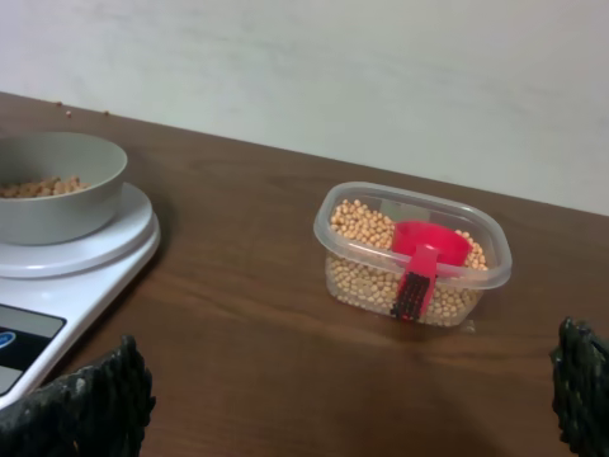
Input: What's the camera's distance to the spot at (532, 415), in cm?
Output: 28
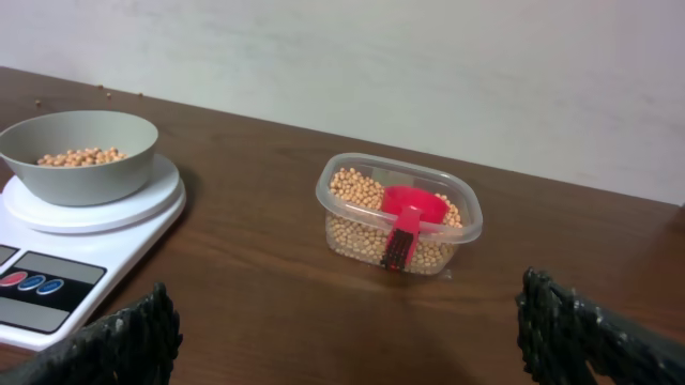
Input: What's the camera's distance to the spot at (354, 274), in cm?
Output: 34
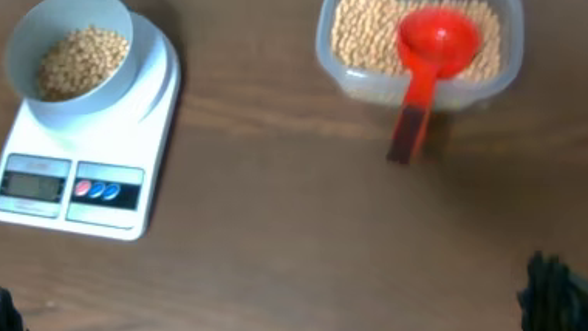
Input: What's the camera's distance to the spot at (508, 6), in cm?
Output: 42
